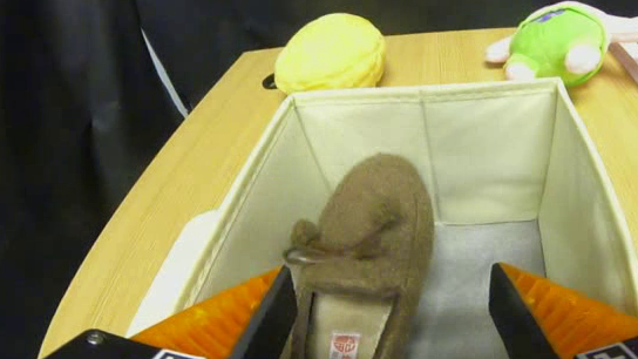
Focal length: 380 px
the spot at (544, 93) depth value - 213 mm
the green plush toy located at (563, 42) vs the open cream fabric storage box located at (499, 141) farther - the green plush toy
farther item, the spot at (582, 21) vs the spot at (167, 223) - the spot at (167, 223)
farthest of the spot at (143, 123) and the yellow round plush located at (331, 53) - the spot at (143, 123)
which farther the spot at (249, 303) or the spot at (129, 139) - the spot at (129, 139)
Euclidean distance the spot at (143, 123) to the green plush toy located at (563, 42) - 970 mm
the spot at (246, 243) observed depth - 226 mm
